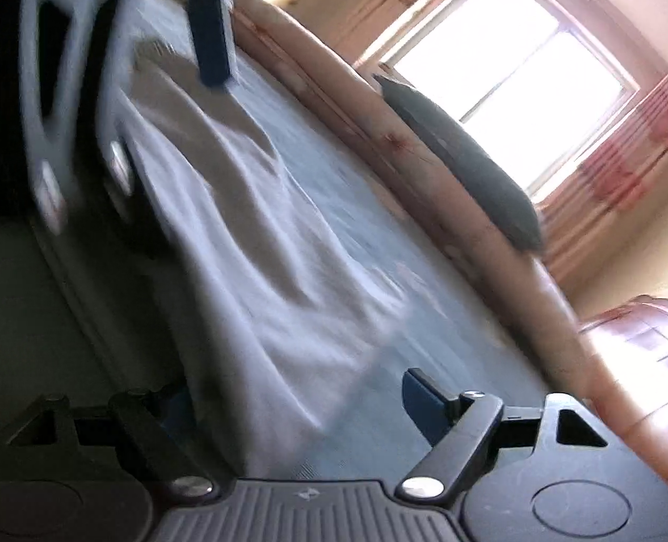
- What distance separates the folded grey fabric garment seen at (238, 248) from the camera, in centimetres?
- 20.7 cm
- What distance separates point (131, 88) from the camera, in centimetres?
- 23.5 cm
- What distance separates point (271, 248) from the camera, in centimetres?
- 23.5 cm
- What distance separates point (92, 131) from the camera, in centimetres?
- 7.2 cm
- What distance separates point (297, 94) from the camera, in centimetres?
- 109.1 cm
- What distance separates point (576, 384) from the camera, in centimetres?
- 92.1 cm
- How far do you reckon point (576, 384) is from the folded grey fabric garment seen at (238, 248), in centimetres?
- 107.8 cm
